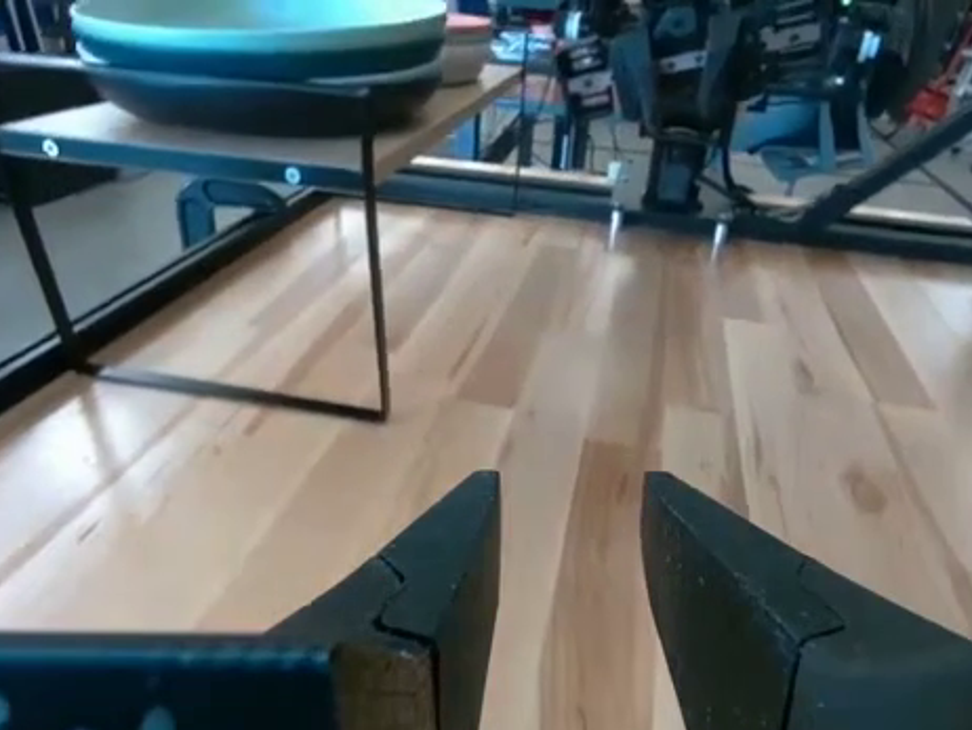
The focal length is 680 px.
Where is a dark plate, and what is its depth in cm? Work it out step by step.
Pixel: (268, 66)
Edge pixels: (93, 55), (434, 59)
Size in the image = √((434 − 93)² + (59 − 55)²) = 341 px
Actual size ≈ 16.4 cm
Depth = focal length × actual size ÷ size in the image = 680 × 16.4 ÷ 341 = 32.7 cm
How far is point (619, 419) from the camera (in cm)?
41.4
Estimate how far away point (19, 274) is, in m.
2.567
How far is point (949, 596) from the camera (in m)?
0.306
